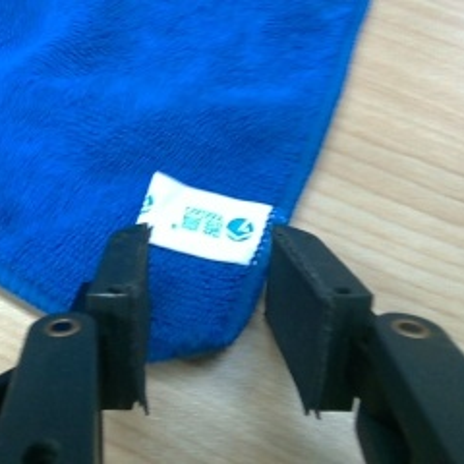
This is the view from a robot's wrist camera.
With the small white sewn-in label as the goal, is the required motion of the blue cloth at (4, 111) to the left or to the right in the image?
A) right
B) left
A
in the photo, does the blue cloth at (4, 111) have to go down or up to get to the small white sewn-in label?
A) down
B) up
A
